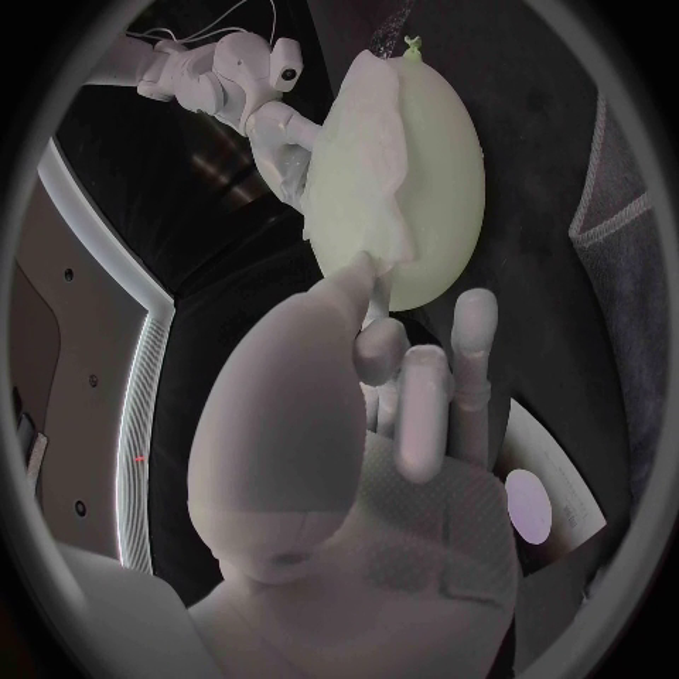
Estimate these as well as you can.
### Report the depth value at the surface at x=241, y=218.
867 mm.

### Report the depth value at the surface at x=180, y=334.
931 mm.

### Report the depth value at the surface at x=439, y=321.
251 mm.

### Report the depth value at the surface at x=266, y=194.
828 mm.

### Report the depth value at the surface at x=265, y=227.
940 mm.

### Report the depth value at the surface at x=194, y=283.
988 mm.

